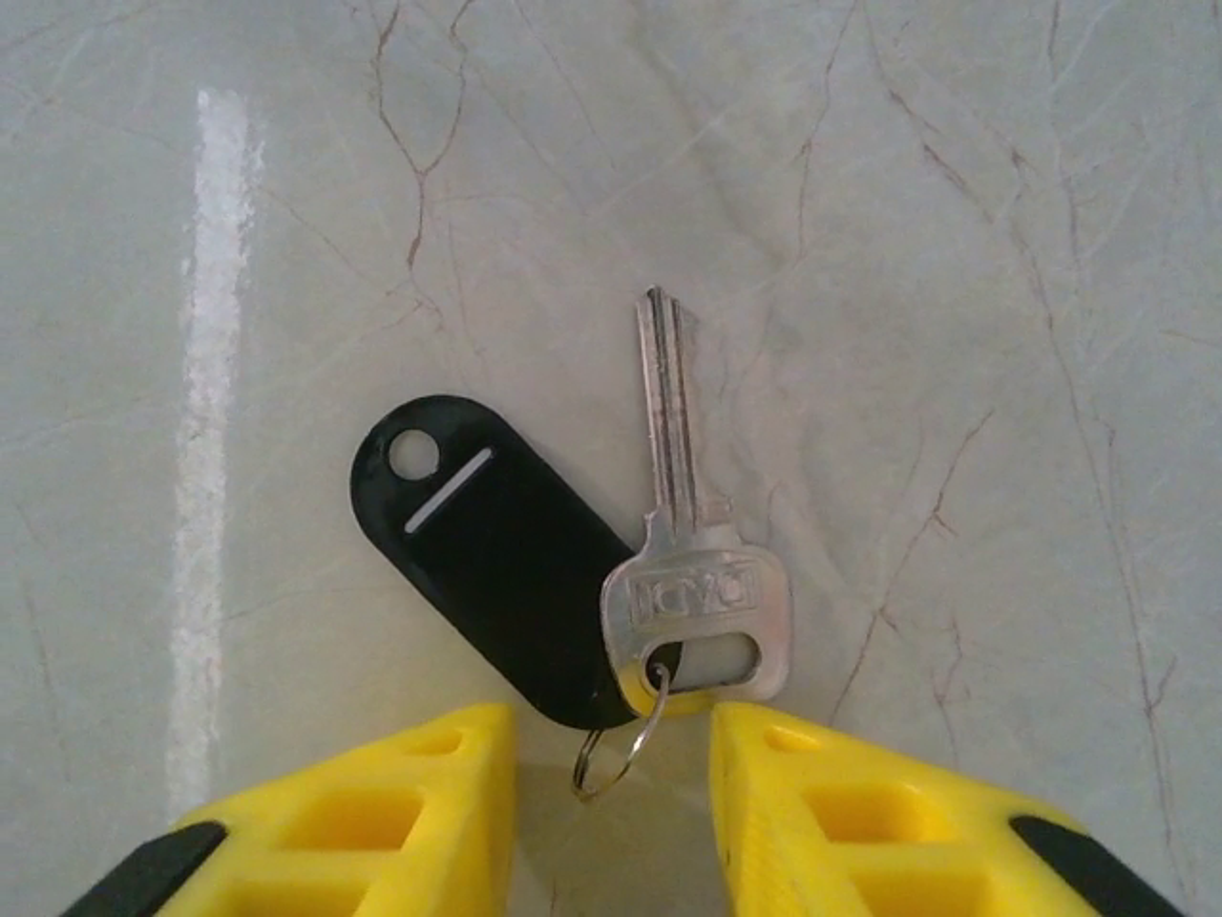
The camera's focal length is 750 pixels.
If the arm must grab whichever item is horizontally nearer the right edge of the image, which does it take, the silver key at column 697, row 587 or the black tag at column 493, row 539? the silver key
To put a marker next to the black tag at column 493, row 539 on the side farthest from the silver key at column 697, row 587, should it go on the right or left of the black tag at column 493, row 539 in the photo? left
